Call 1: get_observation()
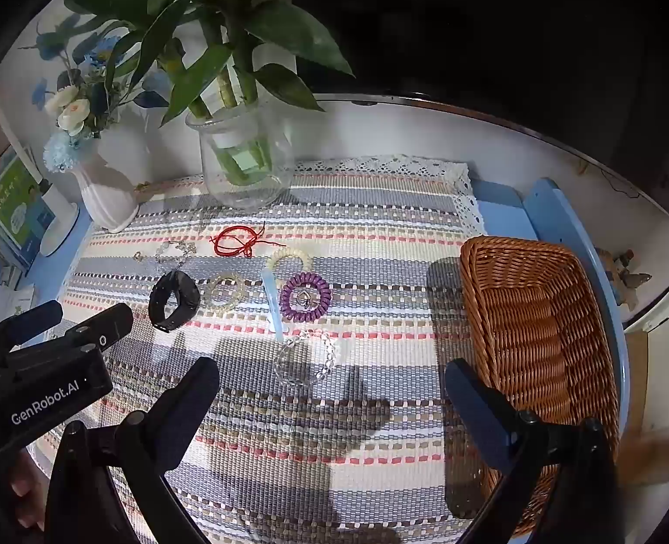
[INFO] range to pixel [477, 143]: 342 mm.
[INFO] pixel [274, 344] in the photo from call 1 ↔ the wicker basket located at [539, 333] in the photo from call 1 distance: 308 mm.
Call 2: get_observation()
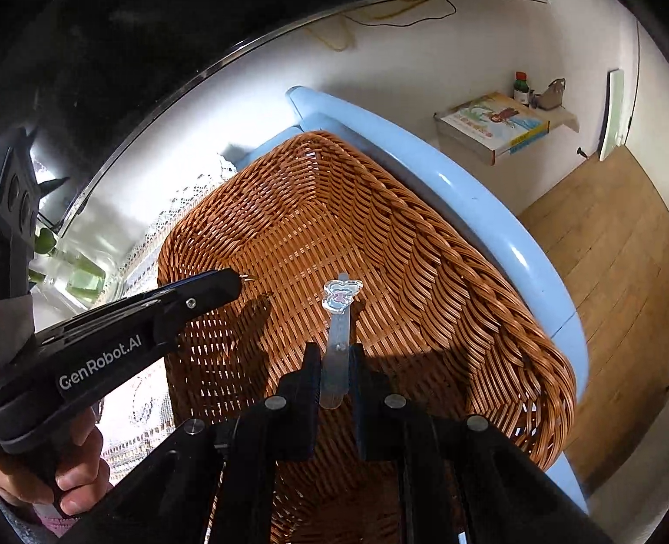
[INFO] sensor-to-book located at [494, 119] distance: 420 mm.
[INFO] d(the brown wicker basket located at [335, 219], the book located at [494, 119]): 474 mm.
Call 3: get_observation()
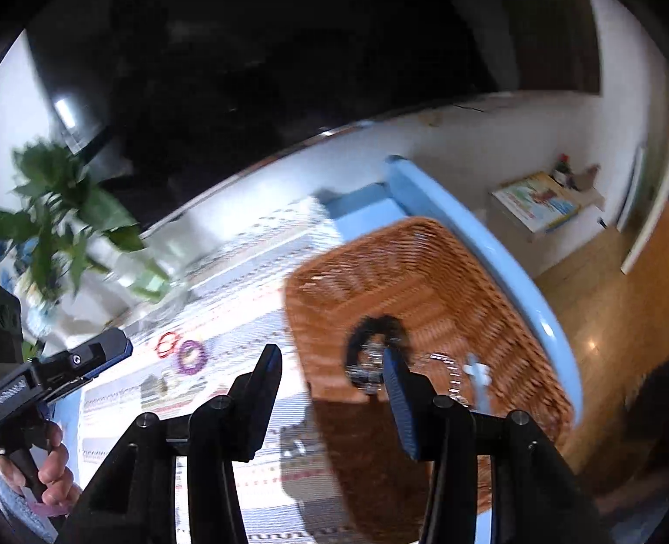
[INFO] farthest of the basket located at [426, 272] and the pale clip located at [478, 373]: The basket.
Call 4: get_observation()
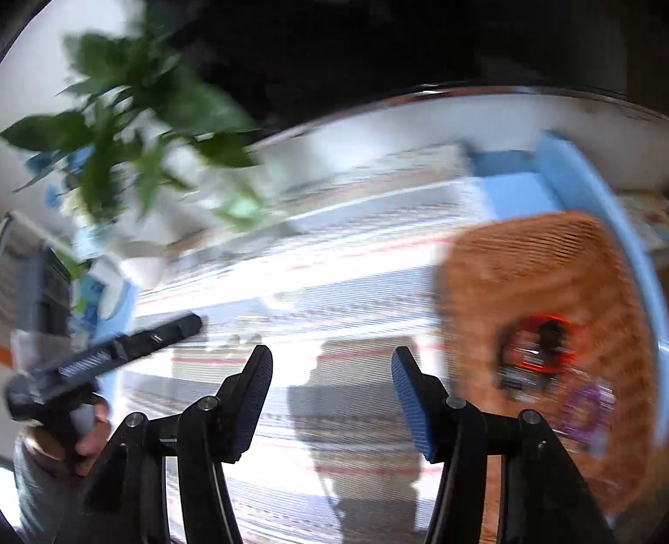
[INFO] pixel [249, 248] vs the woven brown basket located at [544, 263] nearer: The woven brown basket located at [544, 263].
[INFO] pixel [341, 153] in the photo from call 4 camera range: 383 mm.
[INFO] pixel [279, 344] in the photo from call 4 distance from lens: 313 mm.
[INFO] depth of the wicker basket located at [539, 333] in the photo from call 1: 243 mm.
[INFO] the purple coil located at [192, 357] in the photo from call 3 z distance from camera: 355 mm.
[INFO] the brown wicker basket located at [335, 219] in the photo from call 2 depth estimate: 230 mm.
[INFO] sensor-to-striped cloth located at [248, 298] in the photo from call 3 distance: 390 mm.
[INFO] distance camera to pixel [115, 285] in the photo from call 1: 304 mm.
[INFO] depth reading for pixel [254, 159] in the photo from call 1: 306 mm.
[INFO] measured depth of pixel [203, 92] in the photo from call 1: 293 mm.
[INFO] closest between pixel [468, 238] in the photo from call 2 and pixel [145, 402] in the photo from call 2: Pixel [468, 238] in the photo from call 2.
